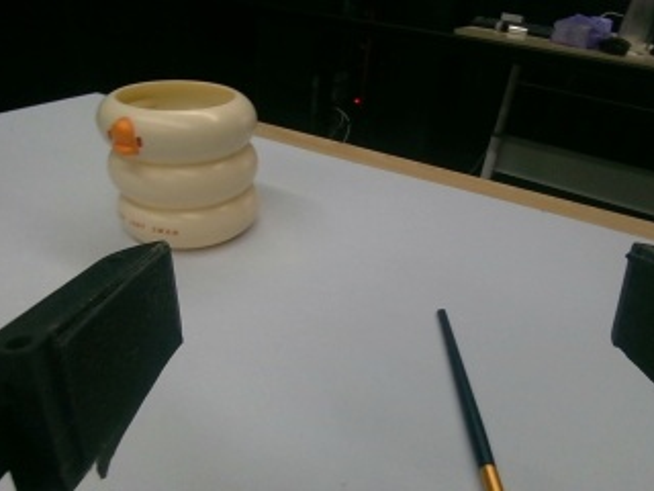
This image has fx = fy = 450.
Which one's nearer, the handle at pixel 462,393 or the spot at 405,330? The handle at pixel 462,393.
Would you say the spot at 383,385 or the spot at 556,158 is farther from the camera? The spot at 556,158.
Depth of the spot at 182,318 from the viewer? Approx. 26.6 cm.
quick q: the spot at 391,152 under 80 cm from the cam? Nope.
